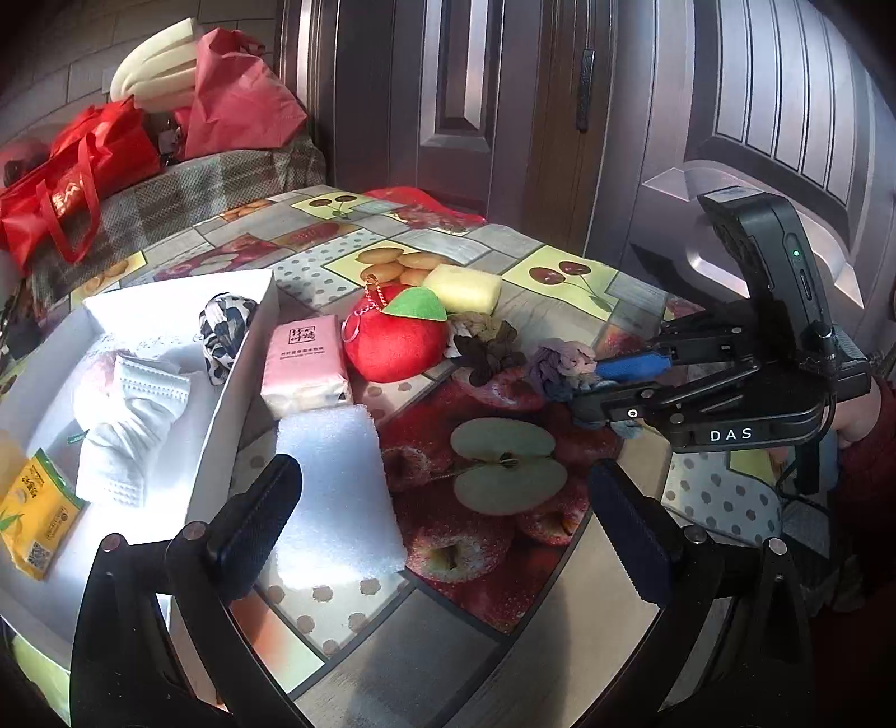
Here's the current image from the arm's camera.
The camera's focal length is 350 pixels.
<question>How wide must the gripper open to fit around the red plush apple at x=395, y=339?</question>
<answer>~63 millimeters</answer>
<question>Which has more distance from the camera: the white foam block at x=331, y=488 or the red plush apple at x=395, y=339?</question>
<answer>the red plush apple</answer>
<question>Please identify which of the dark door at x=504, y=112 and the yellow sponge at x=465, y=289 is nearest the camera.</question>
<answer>the yellow sponge</answer>
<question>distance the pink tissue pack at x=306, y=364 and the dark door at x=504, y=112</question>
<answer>~671 millimeters</answer>
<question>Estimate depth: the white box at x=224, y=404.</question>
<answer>~146 millimeters</answer>
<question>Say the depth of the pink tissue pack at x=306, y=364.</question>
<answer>~186 millimeters</answer>
